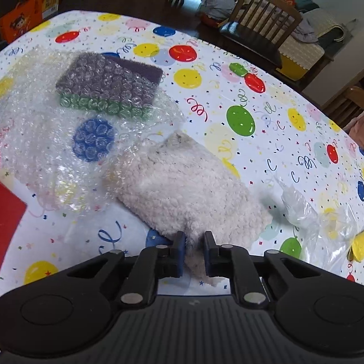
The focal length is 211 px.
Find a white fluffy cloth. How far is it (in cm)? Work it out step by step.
Position in the image: (184, 190)
Endpoints: (157, 231), (224, 165)
Size in pixels = sqrt((224 - 157)^2 + (231 - 165)^2) = 94 px
Real size: about 8.2 cm
Depth = focal length * real size / size in pixels = 211 * 8.2 / 94 = 18.4 cm
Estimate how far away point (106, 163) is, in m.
0.183
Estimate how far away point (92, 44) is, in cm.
23.4
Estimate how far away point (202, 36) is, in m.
1.628
